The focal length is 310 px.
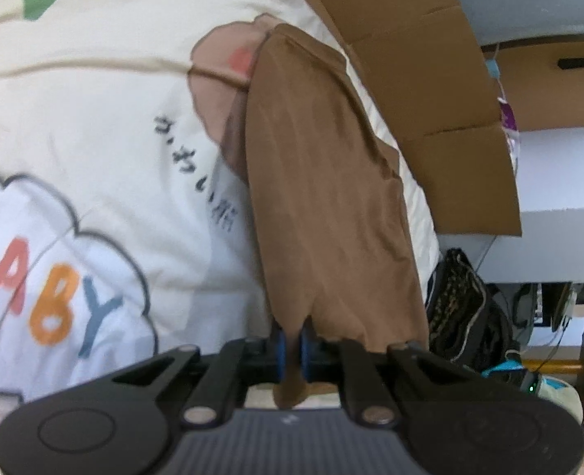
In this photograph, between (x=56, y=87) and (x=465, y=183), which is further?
(x=465, y=183)

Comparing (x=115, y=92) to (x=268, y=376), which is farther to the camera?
(x=115, y=92)

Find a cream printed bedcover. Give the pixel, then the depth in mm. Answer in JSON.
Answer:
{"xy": [88, 129], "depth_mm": 152}

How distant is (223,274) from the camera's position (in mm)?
224

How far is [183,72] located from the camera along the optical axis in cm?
20.4

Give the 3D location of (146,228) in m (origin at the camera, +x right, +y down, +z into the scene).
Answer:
(-0.096, -0.007, 0.182)

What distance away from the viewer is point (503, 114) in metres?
0.438

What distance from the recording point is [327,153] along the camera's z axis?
26.9 cm

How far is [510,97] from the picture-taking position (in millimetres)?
578

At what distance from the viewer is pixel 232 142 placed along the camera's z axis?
242mm

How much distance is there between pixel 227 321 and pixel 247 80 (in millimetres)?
213

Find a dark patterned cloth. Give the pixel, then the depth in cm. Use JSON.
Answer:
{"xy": [465, 305], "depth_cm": 47.9}

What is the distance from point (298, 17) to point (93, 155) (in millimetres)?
308

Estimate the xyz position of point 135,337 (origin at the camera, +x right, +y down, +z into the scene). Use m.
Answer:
(-0.102, 0.063, 0.168)

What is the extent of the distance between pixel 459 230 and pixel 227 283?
0.548 m

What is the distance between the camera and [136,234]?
0.177 meters

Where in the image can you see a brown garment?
(325, 195)

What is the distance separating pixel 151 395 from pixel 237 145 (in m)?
0.217

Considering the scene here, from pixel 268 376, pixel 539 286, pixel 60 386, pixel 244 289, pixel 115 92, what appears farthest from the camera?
pixel 539 286

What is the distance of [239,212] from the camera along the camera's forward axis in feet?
0.785
